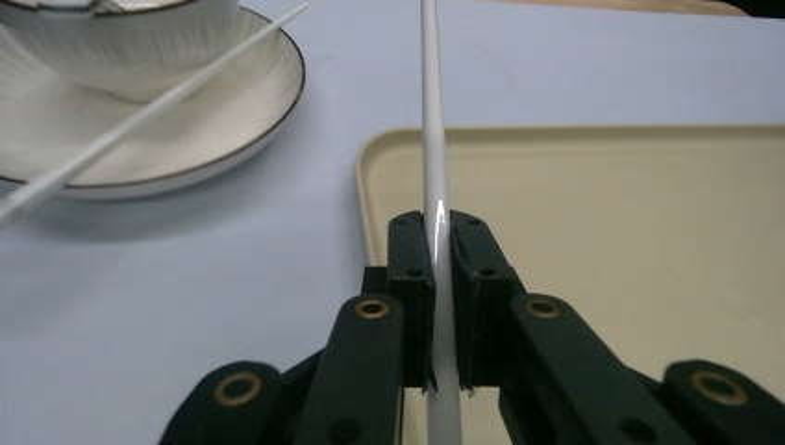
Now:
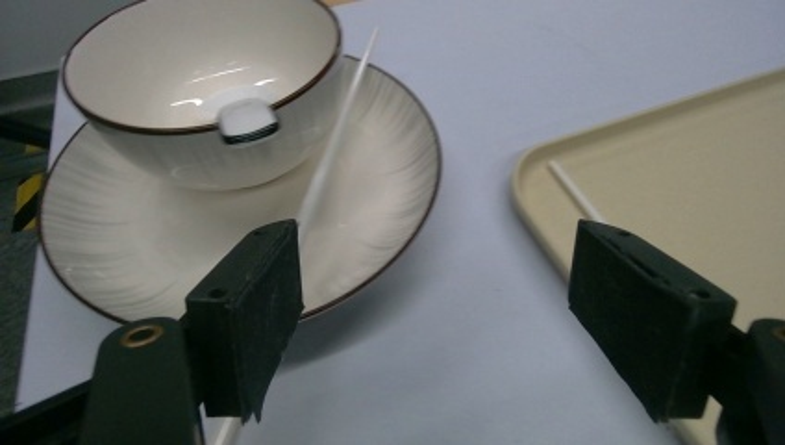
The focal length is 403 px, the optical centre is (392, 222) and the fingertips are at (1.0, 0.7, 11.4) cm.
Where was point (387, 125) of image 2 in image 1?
[279, 83]
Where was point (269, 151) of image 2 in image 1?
[123, 52]
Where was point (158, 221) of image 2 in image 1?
[42, 107]
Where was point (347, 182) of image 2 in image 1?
[219, 118]
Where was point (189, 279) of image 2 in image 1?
[44, 155]
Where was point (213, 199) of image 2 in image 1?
[99, 102]
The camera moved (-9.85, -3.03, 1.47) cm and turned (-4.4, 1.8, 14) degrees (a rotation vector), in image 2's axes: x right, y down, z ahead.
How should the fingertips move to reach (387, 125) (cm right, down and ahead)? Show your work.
Match in image 1: (279, 83)
Lens distortion: small
Without the rotation = (279, 83) rotated by (4.4, -1.8, -14) degrees = (227, 81)
Parallax in x = 227 - 387 = -160 px
Pixels from centre = 227 - 392 = -165 px
Depth = (focal length * move right - pixels from centre * move ahead) / parallax = (403 * (-9.85) - (-165) * 1.47) / (-160) = (-3969.55 - (-242.55)) / (-160) = -3727 / (-160) = 23.3 cm
Right of the camera = (x - centre x) * depth / focal length = (387 - 392) * 23.3 / 403 = -0.3 cm
Down from the camera = (y - centre y) * depth / focal length = (125 - 222) * 23.3 / 403 = -5.6 cm
Offset = (right, down, depth) - fingertips = (-0.3, -5.6, 23.3) - (1.0, 0.7, 11.4) = (-1.3, -6.3, 11.9) cm
If I closed now, would that point be between the fingertips? no
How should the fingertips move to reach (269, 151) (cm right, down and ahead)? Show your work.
Match in image 1: (123, 52)
Lens distortion: small
Without the rotation = (123, 52) rotated by (4.4, -1.8, -14) degrees = (57, 87)
Parallax in x = 57 - 269 = -212 px
Pixels from centre = 57 - 392 = -335 px
Depth = (focal length * move right - pixels from centre * move ahead) / parallax = (403 * (-9.85) - (-335) * 1.47) / (-212) = (-3969.55 - (-492.45)) / (-212) = -3477.1 / (-212) = 16.4 cm
Right of the camera = (x - centre x) * depth / focal length = (269 - 392) * 16.4 / 403 = -5.0 cm
Down from the camera = (y - centre y) * depth / focal length = (151 - 222) * 16.4 / 403 = -2.9 cm
Offset = (right, down, depth) - fingertips = (-5.0, -2.9, 16.4) - (1.0, 0.7, 11.4) = (-6.0, -3.6, 5.0) cm
If I closed now, would that point be between the fingertips? no
